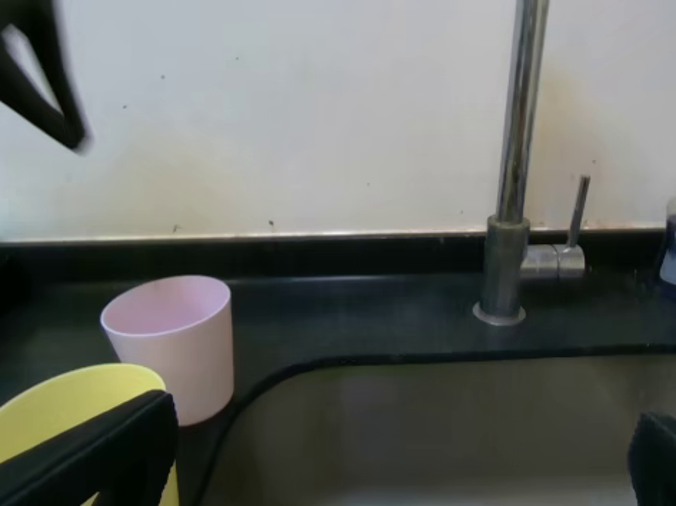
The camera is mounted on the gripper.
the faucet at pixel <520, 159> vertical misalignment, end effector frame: down: 3.3cm
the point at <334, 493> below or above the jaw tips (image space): below
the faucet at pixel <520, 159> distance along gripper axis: 31.5cm
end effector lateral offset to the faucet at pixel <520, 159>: right: 9.1cm
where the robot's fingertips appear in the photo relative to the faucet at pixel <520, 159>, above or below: below
